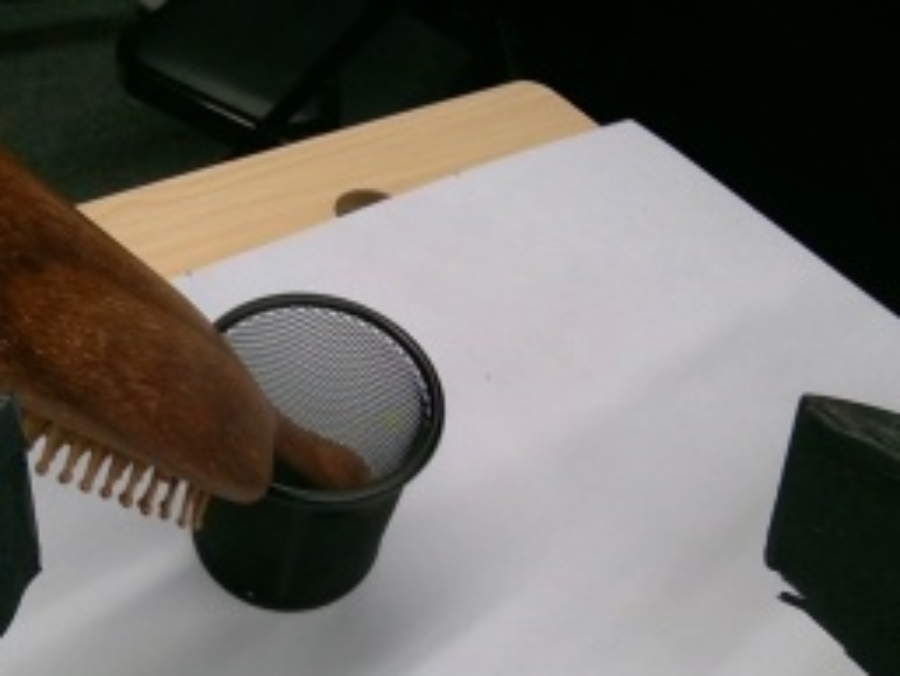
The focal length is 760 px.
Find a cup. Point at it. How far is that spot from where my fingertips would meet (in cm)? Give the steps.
Where the fingertips would meet: at (421, 434), depth: about 11.2 cm
Cup: at (341, 369), depth: about 30.5 cm
Forward = object depth - fingertip depth = 30.5 - 11.2 = 19.3 cm
Right of the fingertips: about -1.5 cm
Down from the fingertips: about -2.2 cm
Straight-line distance = sqrt(forward^2 + right^2 + down^2) = sqrt(19.3^2 + (-1.5)^2 + (-2.2)^2) = 19.5 cm
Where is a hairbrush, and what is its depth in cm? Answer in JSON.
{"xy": [26, 313], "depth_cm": 14.2}
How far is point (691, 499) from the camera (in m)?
0.386
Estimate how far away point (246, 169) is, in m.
0.513
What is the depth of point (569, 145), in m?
0.555
